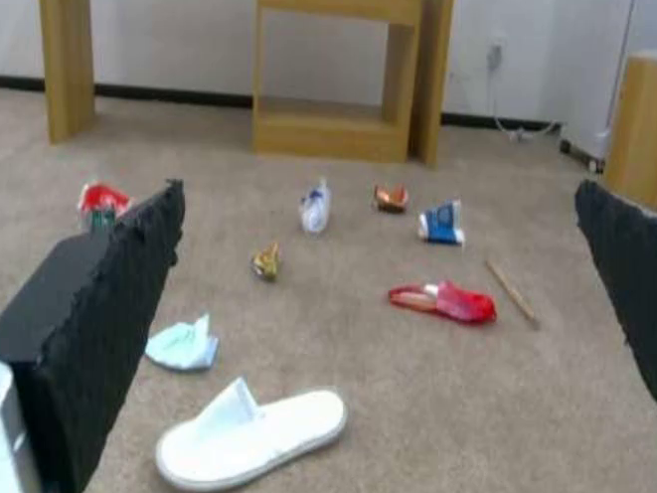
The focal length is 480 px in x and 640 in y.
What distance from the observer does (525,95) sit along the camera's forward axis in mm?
2372

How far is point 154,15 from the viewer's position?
81.79 inches

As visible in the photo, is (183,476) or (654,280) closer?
(654,280)

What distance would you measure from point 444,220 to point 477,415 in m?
0.540

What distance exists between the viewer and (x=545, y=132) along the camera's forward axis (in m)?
2.436

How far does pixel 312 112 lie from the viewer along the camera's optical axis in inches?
73.33

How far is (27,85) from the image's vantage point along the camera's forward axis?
2059mm

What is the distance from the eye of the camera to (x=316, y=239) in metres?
1.200

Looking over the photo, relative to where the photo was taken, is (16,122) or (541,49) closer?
(16,122)

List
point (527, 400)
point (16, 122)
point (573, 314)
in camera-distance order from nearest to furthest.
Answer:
point (527, 400) → point (573, 314) → point (16, 122)

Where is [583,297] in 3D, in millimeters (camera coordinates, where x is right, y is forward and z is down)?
(599, 1094, 90)

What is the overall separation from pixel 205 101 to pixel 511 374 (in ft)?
5.735

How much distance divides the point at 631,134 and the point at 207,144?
1.509 m

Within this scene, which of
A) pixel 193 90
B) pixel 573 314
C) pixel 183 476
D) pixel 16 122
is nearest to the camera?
pixel 183 476

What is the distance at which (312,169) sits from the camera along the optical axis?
5.316 feet

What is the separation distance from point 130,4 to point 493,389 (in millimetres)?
1955

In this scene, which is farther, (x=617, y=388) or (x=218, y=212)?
(x=218, y=212)

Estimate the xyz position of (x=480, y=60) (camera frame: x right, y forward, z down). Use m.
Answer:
(0.760, 2.295, -0.698)

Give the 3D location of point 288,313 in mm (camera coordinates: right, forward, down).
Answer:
(-76, 934, 96)

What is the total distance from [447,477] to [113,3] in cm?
205.2

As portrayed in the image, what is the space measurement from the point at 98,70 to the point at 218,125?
64.5 centimetres

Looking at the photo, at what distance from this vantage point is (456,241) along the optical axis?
1.238 meters

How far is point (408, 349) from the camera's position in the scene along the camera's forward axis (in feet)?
2.880
